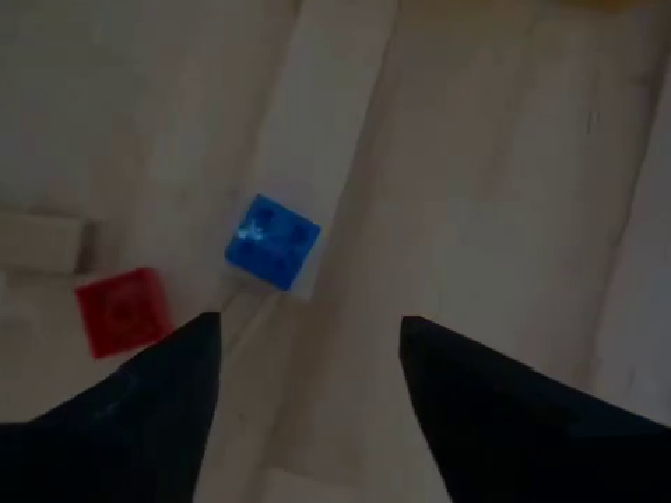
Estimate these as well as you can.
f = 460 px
Measure the width of the blue block at (271, 241) from the image.
Approximately 1.3 inches.
what depth is the blue block at (271, 241) at
The blue block at (271, 241) sits about 7.7 inches away.
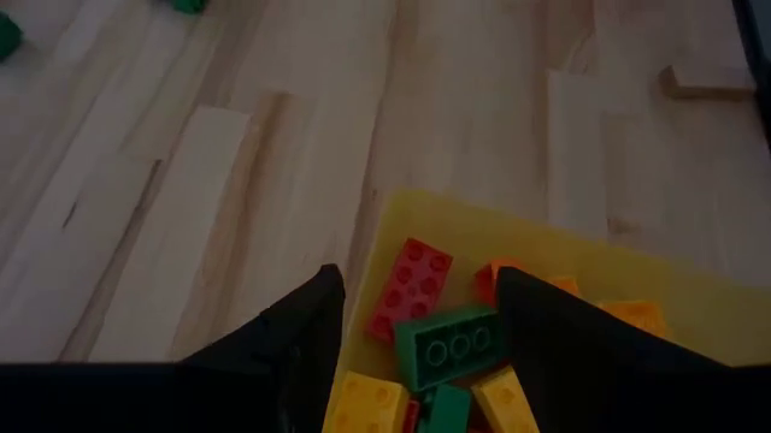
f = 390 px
Measure the width of the red block at (410, 283) from the image.
Approximately 1.2 inches.
what depth is the green block at (448, 347) at
The green block at (448, 347) sits about 8.2 inches away.
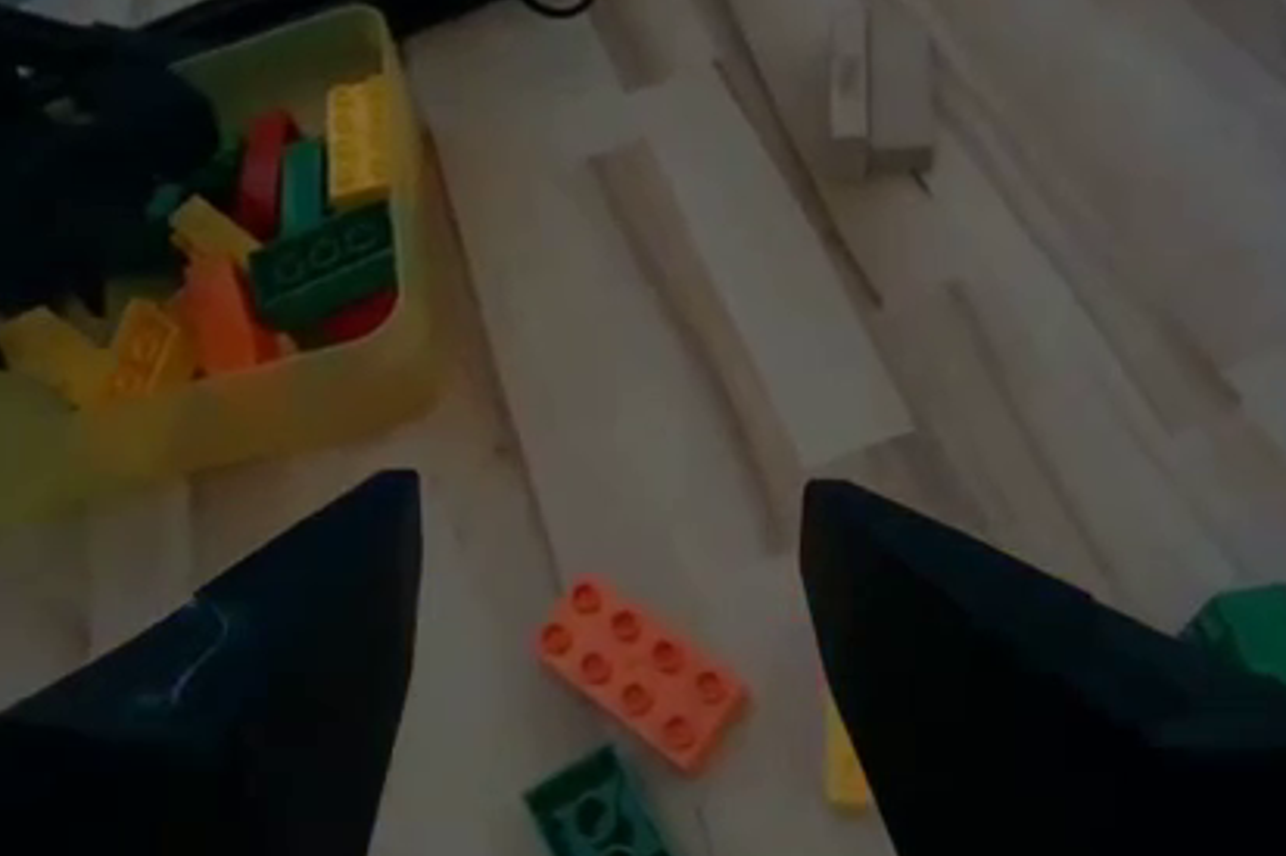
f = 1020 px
Measure the width of the orange brick at (639, 667) from the image.
Approximately 1.2 inches.
what depth is the green brick at (608, 820) at
The green brick at (608, 820) sits about 11.4 inches away.
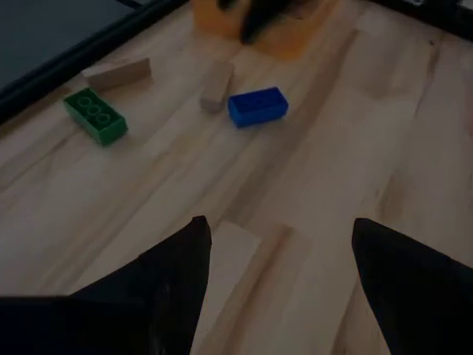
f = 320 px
Measure the width of the green block at (96, 116) from the image.
Approximately 1.4 inches.
what depth is the blue block at (257, 105) at
The blue block at (257, 105) sits about 14.3 inches away.
